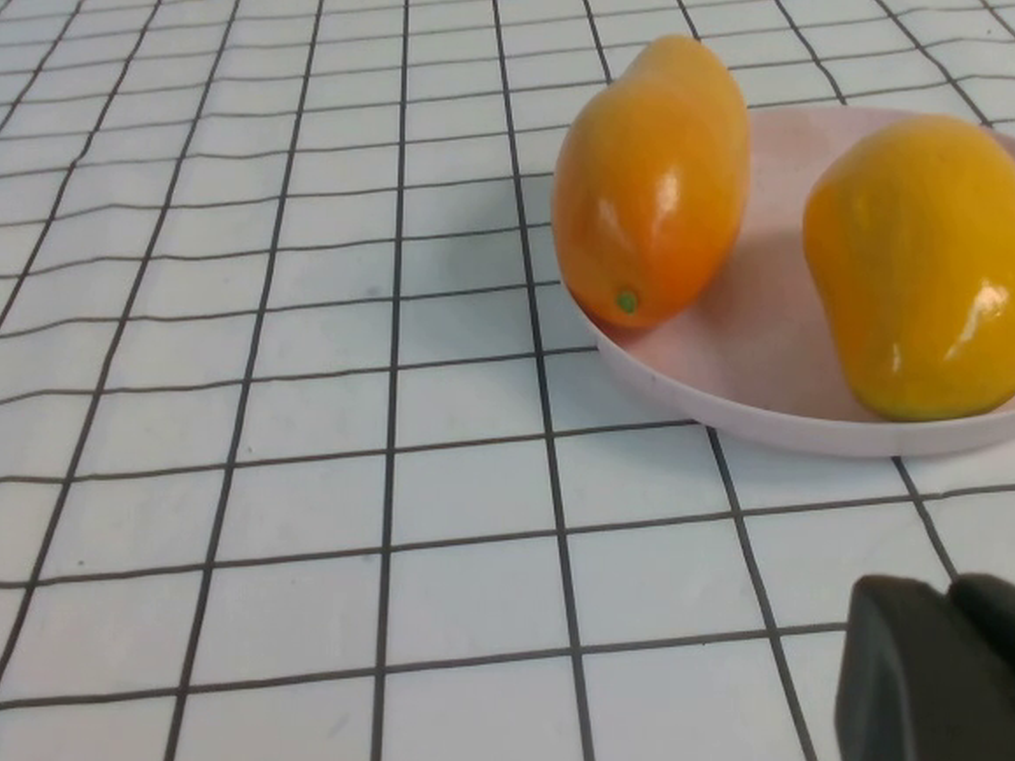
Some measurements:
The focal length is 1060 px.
The fruit @ 653,163 less wide than 0.1 meters? Write 1 for yes and 0 for no.
Answer: 1
Say how far the fruit @ 653,163 is from the pink plate @ 745,363. Answer in a sentence.
Answer: They're about 0.070 meters apart.
